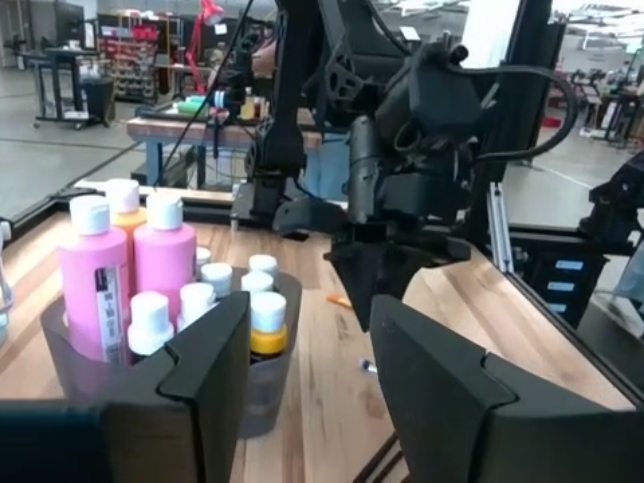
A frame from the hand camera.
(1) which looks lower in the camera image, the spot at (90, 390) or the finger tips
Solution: the spot at (90, 390)
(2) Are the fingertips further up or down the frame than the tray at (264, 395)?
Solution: up
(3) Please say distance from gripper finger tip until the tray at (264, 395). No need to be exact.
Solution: ~9 inches
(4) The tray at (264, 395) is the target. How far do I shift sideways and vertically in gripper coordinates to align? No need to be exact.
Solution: left 1 inch, down 6 inches
